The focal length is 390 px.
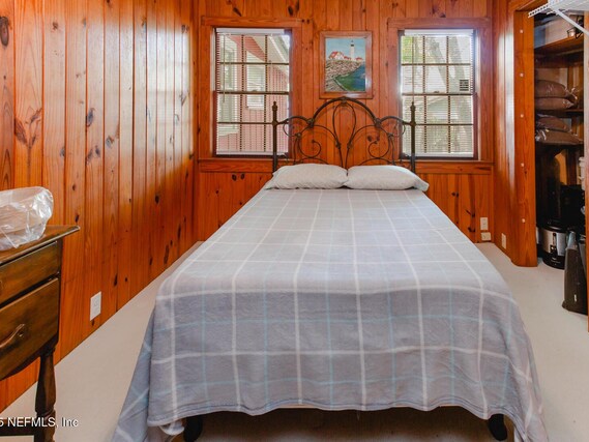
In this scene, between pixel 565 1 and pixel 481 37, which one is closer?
pixel 565 1

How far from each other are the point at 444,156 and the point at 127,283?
2.86m

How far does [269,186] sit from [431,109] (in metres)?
1.76

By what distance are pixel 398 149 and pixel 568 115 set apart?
4.66 ft

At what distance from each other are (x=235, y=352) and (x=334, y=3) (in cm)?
336

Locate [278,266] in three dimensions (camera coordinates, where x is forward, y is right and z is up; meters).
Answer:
(1.24, -0.05, -0.14)

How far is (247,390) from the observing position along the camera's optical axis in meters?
1.12

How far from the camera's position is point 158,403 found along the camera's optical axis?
109cm

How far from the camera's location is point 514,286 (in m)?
2.62

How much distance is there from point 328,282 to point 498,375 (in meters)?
0.52

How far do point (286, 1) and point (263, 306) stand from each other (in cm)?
324

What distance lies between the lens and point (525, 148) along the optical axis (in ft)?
9.79

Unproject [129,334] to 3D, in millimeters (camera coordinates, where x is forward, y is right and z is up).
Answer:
(2017, -838, -580)

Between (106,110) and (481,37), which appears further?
(481,37)

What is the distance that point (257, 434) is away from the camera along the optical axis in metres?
1.31

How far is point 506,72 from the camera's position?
3133mm

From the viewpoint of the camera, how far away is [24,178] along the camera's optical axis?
1.53 m

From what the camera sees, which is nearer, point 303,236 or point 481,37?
point 303,236

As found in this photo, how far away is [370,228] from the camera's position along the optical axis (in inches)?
69.2

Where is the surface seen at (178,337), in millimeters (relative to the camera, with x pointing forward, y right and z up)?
(1114, -326, -329)

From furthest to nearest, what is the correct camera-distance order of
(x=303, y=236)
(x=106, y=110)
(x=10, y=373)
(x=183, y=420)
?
(x=106, y=110) → (x=303, y=236) → (x=183, y=420) → (x=10, y=373)

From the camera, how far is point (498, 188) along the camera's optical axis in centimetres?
344

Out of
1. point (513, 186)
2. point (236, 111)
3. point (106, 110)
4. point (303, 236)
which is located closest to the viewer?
point (303, 236)
